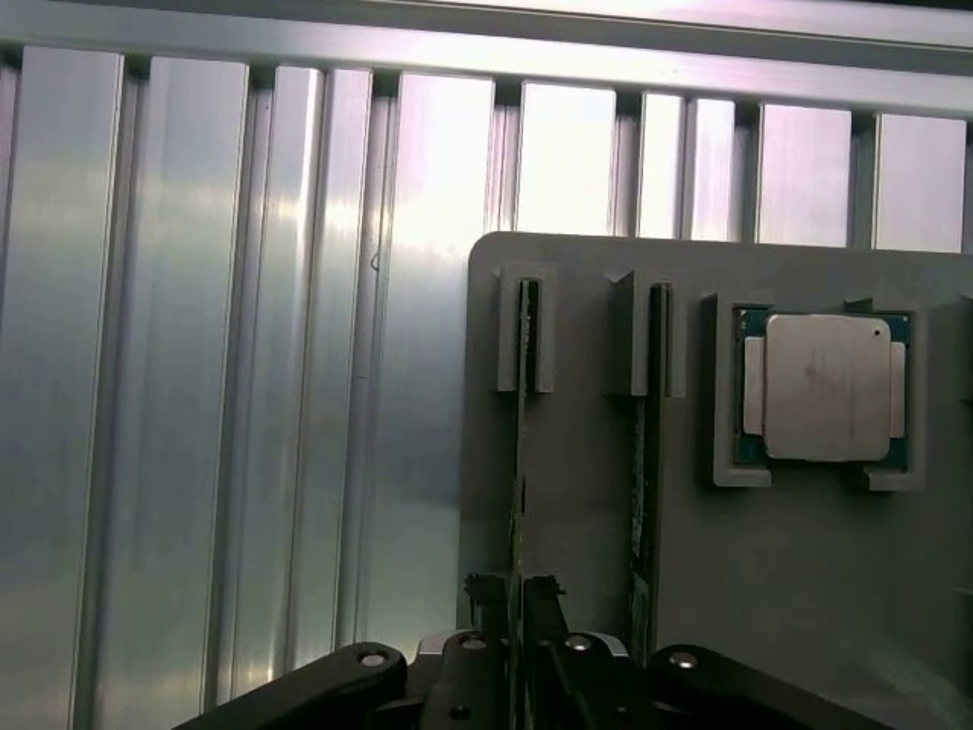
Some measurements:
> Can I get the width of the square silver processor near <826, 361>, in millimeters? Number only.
38
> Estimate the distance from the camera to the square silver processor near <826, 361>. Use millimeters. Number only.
174
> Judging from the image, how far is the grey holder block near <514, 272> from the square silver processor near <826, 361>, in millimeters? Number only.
95
